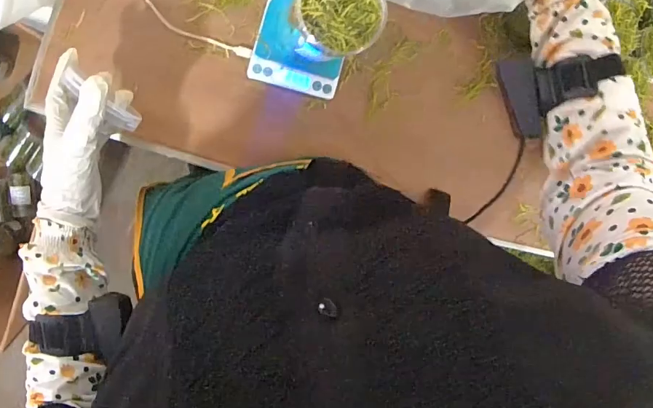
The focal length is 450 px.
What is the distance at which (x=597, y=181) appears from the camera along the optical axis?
0.30 meters

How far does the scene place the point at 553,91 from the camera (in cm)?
33.2

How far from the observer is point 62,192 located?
318mm

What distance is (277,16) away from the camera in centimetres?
46.9

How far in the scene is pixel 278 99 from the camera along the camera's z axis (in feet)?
1.67

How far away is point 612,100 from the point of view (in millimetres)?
296

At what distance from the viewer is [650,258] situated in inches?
8.53

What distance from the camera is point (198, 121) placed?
498 mm

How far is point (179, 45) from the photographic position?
1.543ft
